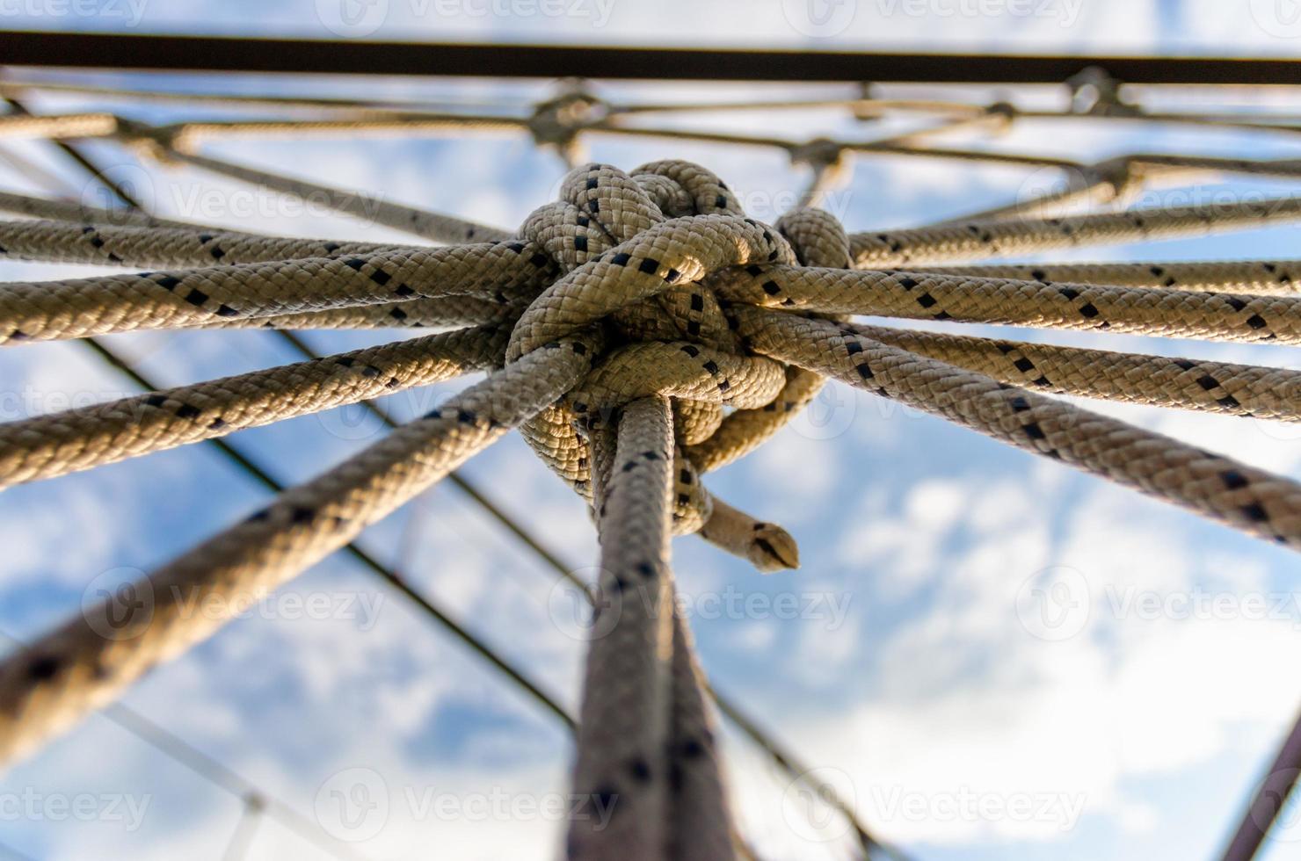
The true width of the rope knot at (670,325) is 3.4 inches.
Looking through the camera, the rope knot at (670,325) is about 10.4 inches away.
